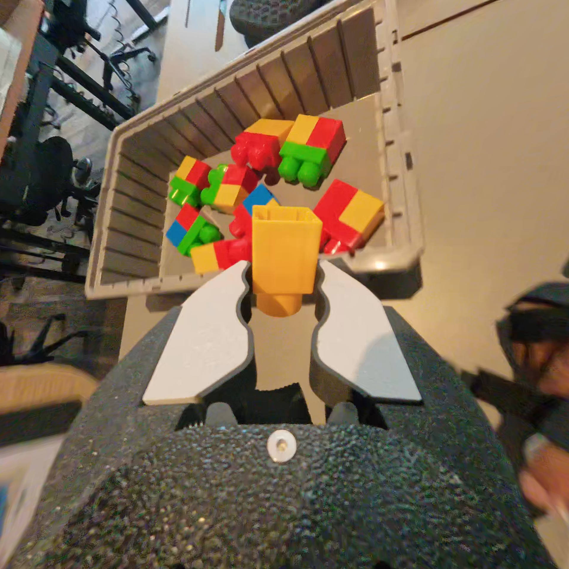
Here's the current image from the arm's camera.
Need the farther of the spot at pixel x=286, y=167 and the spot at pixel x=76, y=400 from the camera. the spot at pixel x=286, y=167
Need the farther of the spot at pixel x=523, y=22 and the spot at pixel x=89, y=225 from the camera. the spot at pixel x=89, y=225
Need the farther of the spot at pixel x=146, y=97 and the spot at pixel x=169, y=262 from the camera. the spot at pixel x=146, y=97
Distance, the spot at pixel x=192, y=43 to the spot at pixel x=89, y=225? 1945 mm
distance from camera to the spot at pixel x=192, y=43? 507 mm
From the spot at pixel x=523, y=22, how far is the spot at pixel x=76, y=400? 562 mm
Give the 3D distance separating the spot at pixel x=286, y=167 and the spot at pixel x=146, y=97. 2541 mm
